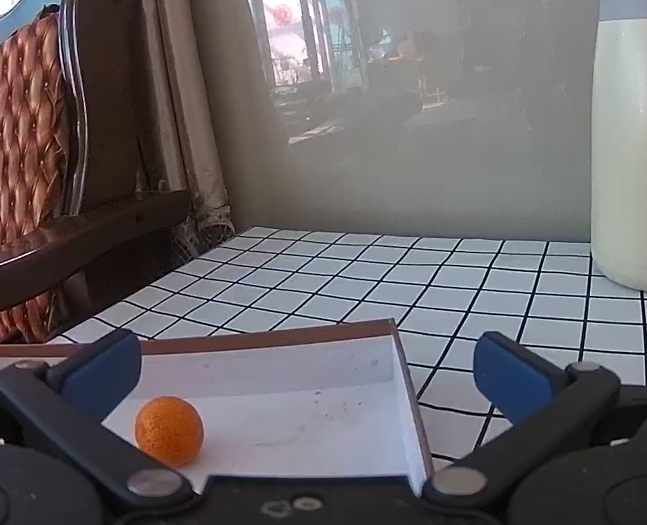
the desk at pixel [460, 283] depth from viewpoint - 44.8 cm
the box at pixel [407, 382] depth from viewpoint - 25.3 cm
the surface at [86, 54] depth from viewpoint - 56.2 cm
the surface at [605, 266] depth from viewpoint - 39.7 cm
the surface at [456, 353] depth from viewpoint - 35.0 cm
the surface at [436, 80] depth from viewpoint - 53.0 cm
